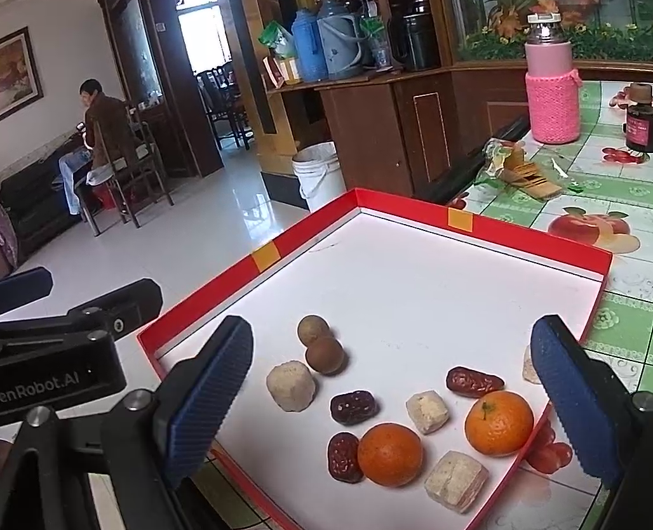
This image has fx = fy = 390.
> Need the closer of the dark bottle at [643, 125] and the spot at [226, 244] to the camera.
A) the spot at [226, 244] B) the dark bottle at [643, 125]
B) the dark bottle at [643, 125]
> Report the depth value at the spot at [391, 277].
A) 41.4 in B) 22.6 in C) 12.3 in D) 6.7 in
C) 12.3 in
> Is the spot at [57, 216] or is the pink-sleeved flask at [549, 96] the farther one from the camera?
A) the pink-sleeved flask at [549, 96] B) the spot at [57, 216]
B) the spot at [57, 216]
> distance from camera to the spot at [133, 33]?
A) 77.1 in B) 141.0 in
B) 141.0 in
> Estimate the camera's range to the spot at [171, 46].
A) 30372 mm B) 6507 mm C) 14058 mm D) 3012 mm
D) 3012 mm
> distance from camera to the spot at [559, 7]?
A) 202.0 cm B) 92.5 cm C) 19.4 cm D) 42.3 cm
B) 92.5 cm
